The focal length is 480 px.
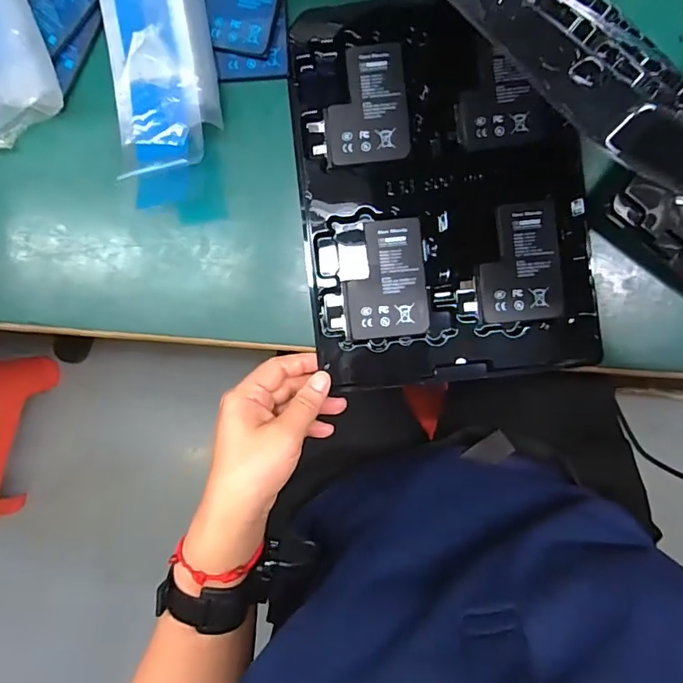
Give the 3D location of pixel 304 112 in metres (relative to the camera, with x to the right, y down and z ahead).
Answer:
(-0.027, -0.174, 0.351)

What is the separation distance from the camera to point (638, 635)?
222 mm

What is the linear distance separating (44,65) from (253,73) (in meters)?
0.14

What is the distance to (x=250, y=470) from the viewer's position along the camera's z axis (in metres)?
0.32

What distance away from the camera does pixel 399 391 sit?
59.4cm

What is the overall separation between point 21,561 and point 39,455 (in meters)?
0.26

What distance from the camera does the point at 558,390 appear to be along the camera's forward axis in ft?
1.71

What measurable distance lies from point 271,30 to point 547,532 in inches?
15.68

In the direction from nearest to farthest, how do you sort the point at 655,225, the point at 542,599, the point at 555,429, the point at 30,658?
1. the point at 542,599
2. the point at 655,225
3. the point at 555,429
4. the point at 30,658

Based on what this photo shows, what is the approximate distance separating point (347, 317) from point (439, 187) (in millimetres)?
119

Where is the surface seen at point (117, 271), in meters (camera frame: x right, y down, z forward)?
(-0.176, -0.057, 0.378)

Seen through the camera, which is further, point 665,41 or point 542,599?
point 665,41

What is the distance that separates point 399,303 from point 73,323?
0.26m

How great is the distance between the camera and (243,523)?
0.32 meters

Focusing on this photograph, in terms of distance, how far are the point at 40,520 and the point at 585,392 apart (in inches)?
50.19

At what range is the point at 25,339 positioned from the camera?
1085 mm

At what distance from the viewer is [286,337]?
14.82 inches

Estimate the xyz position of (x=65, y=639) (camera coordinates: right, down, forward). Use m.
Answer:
(-0.664, 0.716, 1.226)

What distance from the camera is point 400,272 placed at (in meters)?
0.36

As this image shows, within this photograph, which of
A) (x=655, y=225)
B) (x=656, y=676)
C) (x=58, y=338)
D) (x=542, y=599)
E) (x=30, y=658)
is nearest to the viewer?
(x=656, y=676)

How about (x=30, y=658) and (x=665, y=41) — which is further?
(x=30, y=658)

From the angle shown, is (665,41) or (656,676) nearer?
(656,676)

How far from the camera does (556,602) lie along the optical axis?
0.794ft
